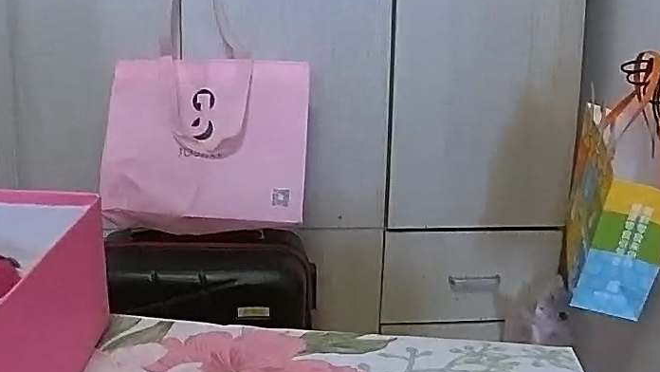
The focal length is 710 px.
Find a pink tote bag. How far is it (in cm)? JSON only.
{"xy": [202, 139], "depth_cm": 105.4}
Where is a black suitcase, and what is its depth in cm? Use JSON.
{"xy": [239, 275], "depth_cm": 102.5}
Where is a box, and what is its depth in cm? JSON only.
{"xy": [17, 365], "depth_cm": 36.9}
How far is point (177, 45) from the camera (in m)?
1.112
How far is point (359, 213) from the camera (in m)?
1.235
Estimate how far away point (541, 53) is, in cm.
115.1
